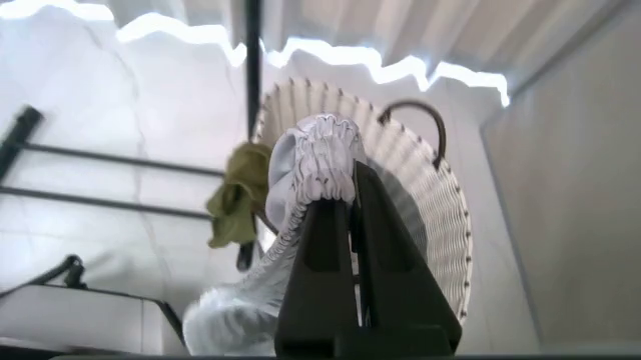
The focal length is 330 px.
Tell me which of the point at 489,138 and the point at 639,199 sits nearer to the lens. -> The point at 639,199.
How much farther off is the point at 290,17 than the point at 144,339? Measure in cm. -> Approximately 58.7 cm.
Distance, the point at 425,93 to the point at 128,276? Measure in cm. -> Approximately 119.8 cm.
Which of the point at 128,276 and the point at 136,126 is at the front, depth-wise? -> The point at 128,276.
Is distance camera to the point at 425,93 smaller than 60 cm? (yes/no) -> No.
What is the distance between the point at 639,199 and the point at 290,17, measured point to point? Measure in cm. -> Approximately 111.4 cm.
